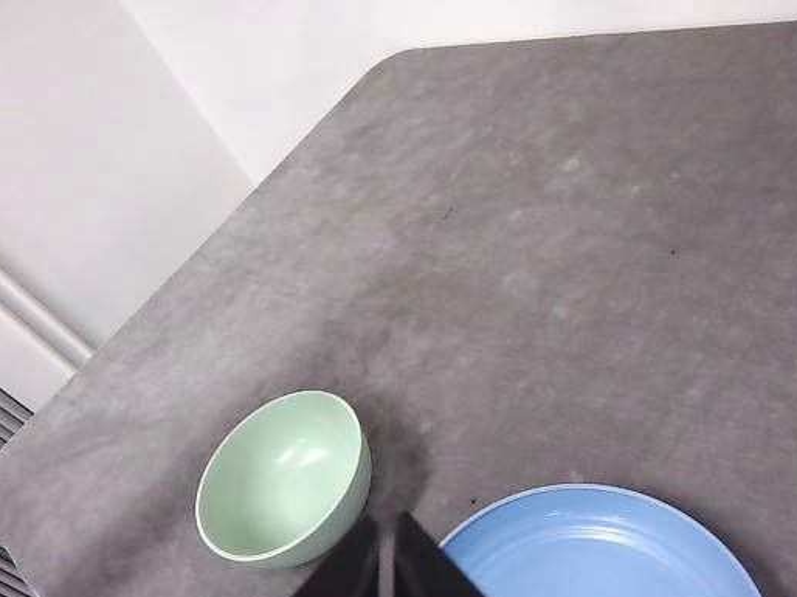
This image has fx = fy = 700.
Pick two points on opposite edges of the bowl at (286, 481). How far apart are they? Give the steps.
True size ≈ 13.7 cm
Edge pixels: (218, 552), (356, 414)
Apparent size = √((356 − 218)² + (552 − 414)²) = 195 px
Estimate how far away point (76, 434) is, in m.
0.75
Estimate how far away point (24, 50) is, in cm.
124.8
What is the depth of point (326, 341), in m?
0.65
